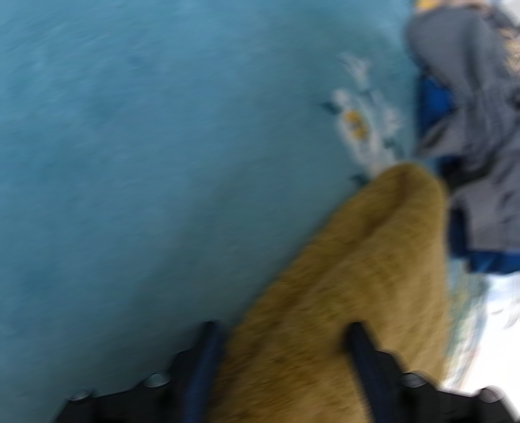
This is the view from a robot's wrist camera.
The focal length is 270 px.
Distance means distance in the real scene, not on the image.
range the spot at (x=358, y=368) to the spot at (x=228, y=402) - 5.2 cm
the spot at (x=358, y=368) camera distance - 8.7 cm
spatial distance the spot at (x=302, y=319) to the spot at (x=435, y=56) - 28.7 cm
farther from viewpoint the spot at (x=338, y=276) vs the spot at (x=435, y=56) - the spot at (x=435, y=56)
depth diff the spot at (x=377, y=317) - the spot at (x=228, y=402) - 2.4 cm
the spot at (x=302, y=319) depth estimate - 10.3 cm
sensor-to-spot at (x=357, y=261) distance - 12.0 cm
